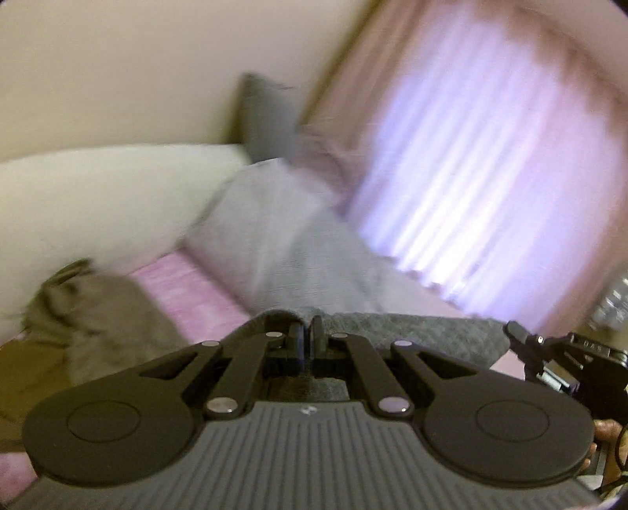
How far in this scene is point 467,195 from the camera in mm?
1685

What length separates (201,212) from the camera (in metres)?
0.862

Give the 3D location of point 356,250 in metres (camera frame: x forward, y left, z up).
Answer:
(1.053, -0.173, -0.006)

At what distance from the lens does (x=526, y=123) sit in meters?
1.413

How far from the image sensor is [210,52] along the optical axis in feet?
2.504

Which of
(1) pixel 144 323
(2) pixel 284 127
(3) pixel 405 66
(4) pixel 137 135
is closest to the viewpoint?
(1) pixel 144 323

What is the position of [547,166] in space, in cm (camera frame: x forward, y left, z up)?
(143.4, -162.7, 56.3)

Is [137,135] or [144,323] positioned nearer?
[144,323]

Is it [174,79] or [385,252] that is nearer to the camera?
[174,79]

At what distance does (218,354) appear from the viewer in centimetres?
8.7

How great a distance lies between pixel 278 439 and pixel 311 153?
185.0 cm

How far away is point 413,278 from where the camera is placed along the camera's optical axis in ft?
6.372

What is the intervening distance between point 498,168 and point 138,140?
195.3cm

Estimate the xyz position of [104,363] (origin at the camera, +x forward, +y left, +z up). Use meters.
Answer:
(0.405, 0.370, -0.207)

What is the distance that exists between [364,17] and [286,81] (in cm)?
93.4

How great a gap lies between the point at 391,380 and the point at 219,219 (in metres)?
0.827

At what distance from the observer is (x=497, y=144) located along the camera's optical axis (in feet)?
5.014

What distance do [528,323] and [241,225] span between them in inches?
85.67

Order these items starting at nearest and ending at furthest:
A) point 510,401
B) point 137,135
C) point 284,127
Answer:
point 510,401
point 137,135
point 284,127

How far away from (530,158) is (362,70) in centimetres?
128.2

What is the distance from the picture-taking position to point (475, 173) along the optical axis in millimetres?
1628

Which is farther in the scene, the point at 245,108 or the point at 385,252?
the point at 385,252

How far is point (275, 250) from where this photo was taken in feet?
2.715
